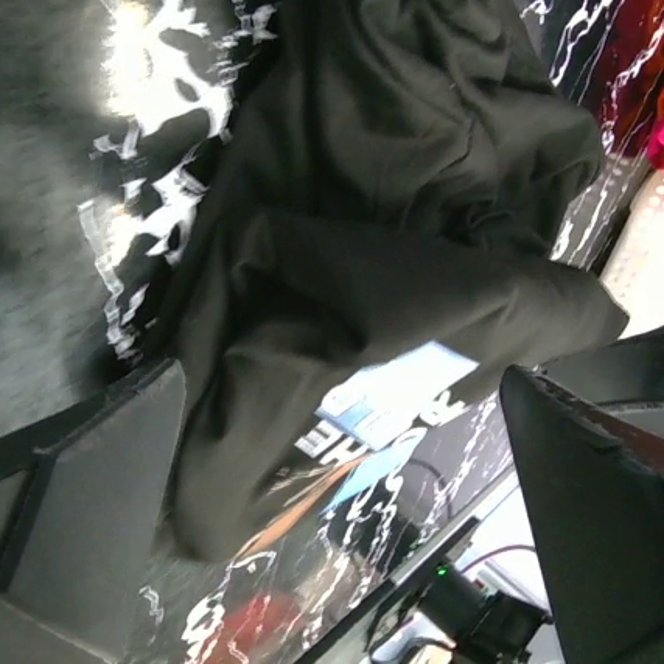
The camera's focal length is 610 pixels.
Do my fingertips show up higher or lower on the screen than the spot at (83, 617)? Higher
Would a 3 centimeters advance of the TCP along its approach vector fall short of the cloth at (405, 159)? Yes
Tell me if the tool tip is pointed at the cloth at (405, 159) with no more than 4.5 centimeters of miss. Yes
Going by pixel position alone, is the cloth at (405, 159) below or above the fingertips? Above
